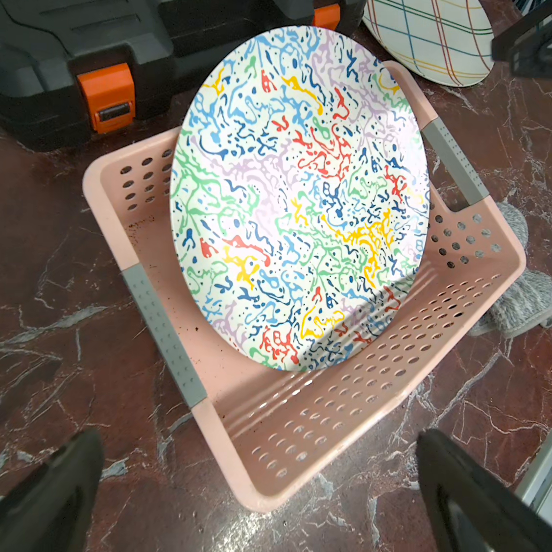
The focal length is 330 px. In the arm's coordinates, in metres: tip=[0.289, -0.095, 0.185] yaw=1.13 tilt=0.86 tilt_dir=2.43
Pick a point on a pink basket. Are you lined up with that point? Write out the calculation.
Pink basket: pixel (296, 423)
Where the gripper would land if lowered straight down: (207, 417)
Error right in the image ≈ 0.073 m
Error up in the image ≈ -0.009 m
Image right, in the arm's axes = (cos(yaw), sin(yaw)) = (cos(1.13), sin(1.13)) = (0.427, 0.904)
Image up, in the arm's axes = (-sin(yaw), cos(yaw)) = (-0.904, 0.427)
Move = error right × image right + error up × image up = 0.073 × (0.427, 0.904) + (-0.009) × (-0.904, 0.427) = (0.039, 0.062) m
Goal = tip + move = (0.289, -0.095) + (0.039, 0.062) = (0.328, -0.033) m
Length of the move = √(0.039² + 0.062²) = 0.073 m
Lined up (within 0.02 m)? 0.073 ≥ 0.02, so no
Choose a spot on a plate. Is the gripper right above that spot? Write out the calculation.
Plate: pixel (296, 198)
Where the gripper would land if lowered straight down: (207, 417)
Error right in the image ≈ 0.068 m
Error up in the image ≈ 0.147 m
Image right, in the arm's axes = (cos(yaw), sin(yaw)) = (cos(1.13), sin(1.13)) = (0.427, 0.904)
Image up, in the arm's axes = (-sin(yaw), cos(yaw)) = (-0.904, 0.427)
Move = error right × image right + error up × image up = 0.068 × (0.427, 0.904) + 0.147 × (-0.904, 0.427) = (-0.104, 0.124) m
Goal = tip + move = (0.289, -0.095) + (-0.104, 0.124) = (0.185, 0.029) m
Length of the move = √((-0.104)² + 0.124²) = 0.162 m
Lined up (within 0.02 m)? 0.162 ≥ 0.02, so no
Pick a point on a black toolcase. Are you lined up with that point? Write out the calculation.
Black toolcase: pixel (143, 26)
Where the gripper would land if lowered straight down: (207, 417)
Error right in the image ≈ -0.058 m
Error up in the image ≈ 0.246 m
Image right, in the arm's axes = (cos(yaw), sin(yaw)) = (cos(1.13), sin(1.13)) = (0.427, 0.904)
Image up, in the arm's axes = (-sin(yaw), cos(yaw)) = (-0.904, 0.427)
Move = error right × image right + error up × image up = -0.058 × (0.427, 0.904) + 0.246 × (-0.904, 0.427) = (-0.247, 0.053) m
Goal = tip + move = (0.289, -0.095) + (-0.247, 0.053) = (0.042, -0.042) m
Length of the move = √((-0.247)² + 0.053²) = 0.253 m
Lined up (within 0.02 m)? 0.253 ≥ 0.02, so no
